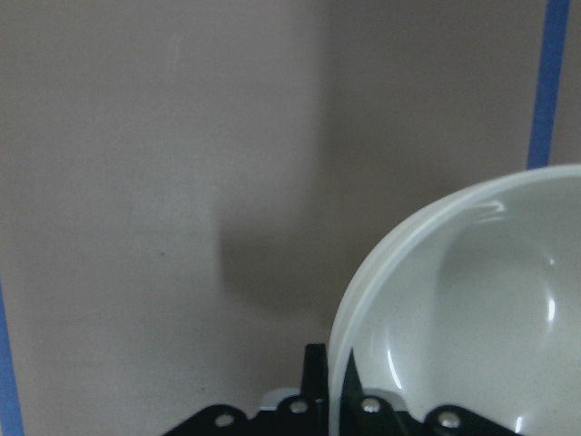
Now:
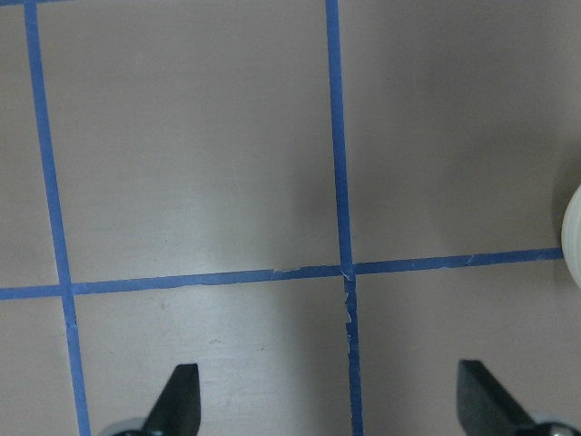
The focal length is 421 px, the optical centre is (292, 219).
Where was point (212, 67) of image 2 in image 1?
[318, 83]
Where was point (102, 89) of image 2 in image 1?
[94, 107]
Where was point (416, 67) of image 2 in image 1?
out of view
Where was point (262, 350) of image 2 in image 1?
out of view
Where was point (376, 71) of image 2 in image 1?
out of view
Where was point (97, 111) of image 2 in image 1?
[83, 149]
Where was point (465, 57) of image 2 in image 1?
out of view
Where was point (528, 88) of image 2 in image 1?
out of view
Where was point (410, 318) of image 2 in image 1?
out of view
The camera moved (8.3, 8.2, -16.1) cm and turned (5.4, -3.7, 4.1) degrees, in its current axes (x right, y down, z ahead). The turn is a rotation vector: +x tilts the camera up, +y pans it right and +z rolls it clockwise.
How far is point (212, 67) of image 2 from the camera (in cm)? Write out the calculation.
In image 1: (318, 83)
Lens distortion: small
With the camera's turn undone = (318, 83) rotated by (-5.4, 3.7, -4.1) degrees = (336, 123)
Shift in x = 336 - 212 = 124 px
Pixels from centre = 336 - 292 = 44 px
Depth = (focal length · move right - pixels from centre · move ahead) / shift = (421 · 8.3 - 44 · (-16.1)) / 124 = (3494.3 - (-708.4)) / 124 = 4202.7 / 124 = 33.9 cm
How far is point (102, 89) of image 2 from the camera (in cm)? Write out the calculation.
In image 1: (94, 107)
Lens distortion: small
With the camera's turn undone = (94, 107) rotated by (-5.4, 3.7, -4.1) degrees = (124, 164)
Shift in y = 164 - 89 = 75 px
Pixels from centre = 164 - 219 = -55 px
Depth = (focal length · move down - pixels from centre · move ahead) / shift = (421 · 8.2 - (-55) · (-16.1)) / 75 = (3452.2 - 885.5) / 75 = 2566.7 / 75 = 34.2 cm
